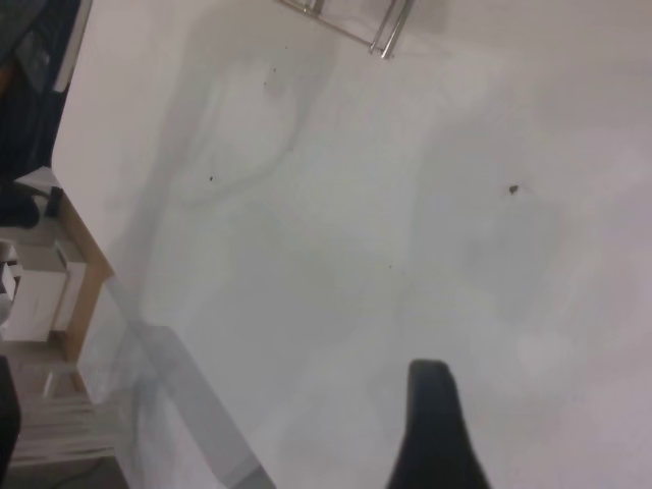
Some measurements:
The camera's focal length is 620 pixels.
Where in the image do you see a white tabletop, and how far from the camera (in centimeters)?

[408, 203], 34.2cm

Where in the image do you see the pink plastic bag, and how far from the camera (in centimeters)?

The camera can't see the pink plastic bag from here.

